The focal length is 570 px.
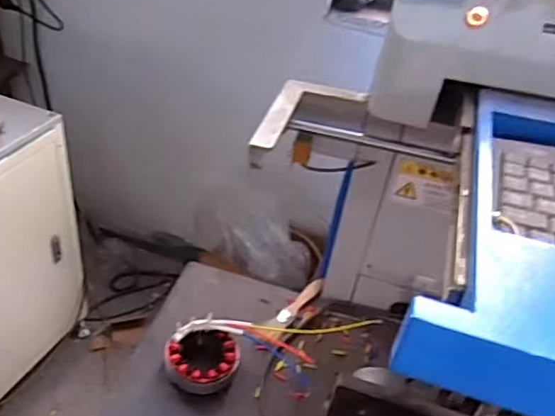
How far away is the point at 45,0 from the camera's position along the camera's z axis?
5.184ft

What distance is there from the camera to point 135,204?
6.831 ft

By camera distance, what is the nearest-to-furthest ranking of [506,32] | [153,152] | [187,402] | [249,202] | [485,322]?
[485,322] < [506,32] < [187,402] < [249,202] < [153,152]

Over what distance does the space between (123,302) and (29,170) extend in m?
0.659

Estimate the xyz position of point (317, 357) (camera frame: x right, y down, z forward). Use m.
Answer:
(0.047, 0.193, 0.745)

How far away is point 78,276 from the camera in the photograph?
4.899 feet

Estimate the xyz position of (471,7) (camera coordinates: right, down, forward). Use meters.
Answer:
(0.164, -0.174, 0.538)

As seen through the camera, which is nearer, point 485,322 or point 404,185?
point 485,322

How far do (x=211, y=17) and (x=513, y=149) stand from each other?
1448 mm

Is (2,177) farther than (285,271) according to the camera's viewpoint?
No

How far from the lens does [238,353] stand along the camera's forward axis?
695 millimetres

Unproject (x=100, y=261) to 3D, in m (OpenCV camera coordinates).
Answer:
(-0.600, 0.182, 1.844)

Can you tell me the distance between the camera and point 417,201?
697 mm

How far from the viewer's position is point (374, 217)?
72.7 cm

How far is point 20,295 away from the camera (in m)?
1.334

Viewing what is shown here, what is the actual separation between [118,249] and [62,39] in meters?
0.699

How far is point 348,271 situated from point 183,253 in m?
1.186

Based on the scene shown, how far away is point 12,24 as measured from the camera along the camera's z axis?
1.598 m

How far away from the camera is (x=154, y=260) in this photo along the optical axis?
190.6 centimetres

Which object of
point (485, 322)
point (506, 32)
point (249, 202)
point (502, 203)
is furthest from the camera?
point (249, 202)

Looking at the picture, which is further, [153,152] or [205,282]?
[153,152]

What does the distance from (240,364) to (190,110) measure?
1.384 meters

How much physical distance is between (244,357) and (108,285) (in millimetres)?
1264
